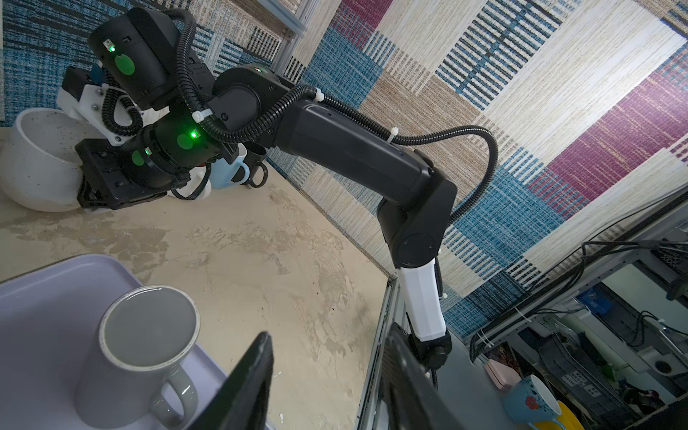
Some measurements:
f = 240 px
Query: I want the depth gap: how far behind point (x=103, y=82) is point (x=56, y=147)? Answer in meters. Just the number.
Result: 0.067
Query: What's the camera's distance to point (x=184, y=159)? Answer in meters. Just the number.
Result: 0.253
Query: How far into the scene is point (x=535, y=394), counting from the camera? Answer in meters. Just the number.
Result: 0.595
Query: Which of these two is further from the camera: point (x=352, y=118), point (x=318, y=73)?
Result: point (x=318, y=73)
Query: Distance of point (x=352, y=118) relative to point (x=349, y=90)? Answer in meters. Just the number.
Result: 0.523
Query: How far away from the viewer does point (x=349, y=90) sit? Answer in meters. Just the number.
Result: 0.735
